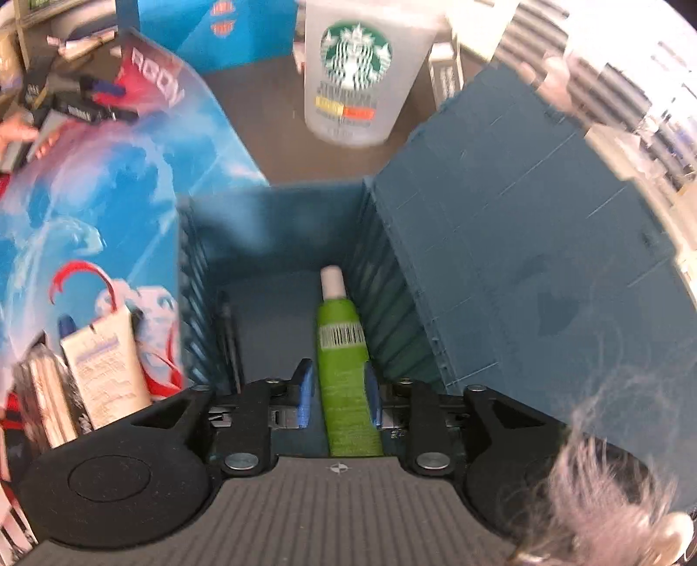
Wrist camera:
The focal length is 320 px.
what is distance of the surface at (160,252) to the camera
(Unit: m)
0.245 m
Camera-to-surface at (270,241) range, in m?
0.205 m
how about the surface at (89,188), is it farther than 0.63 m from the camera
No
